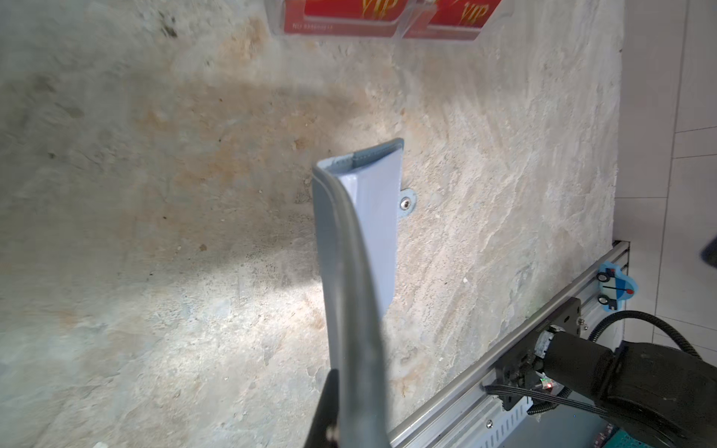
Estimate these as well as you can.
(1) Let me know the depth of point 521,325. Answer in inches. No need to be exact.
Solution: 14 inches.
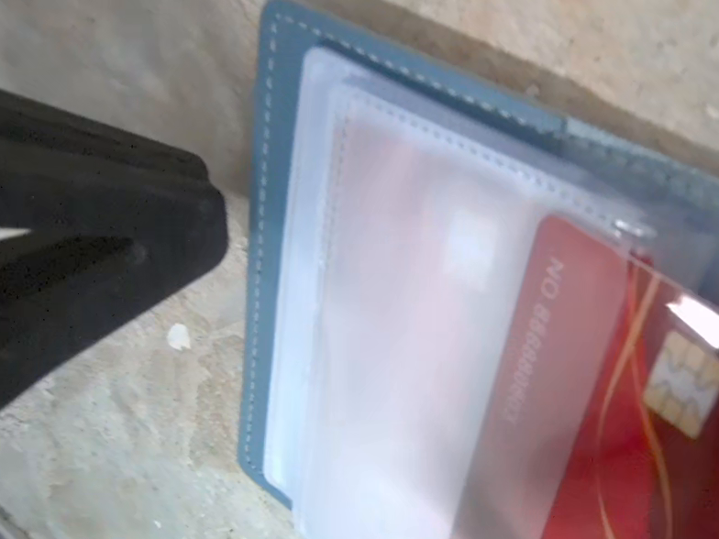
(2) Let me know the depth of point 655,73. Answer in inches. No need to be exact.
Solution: 3 inches.
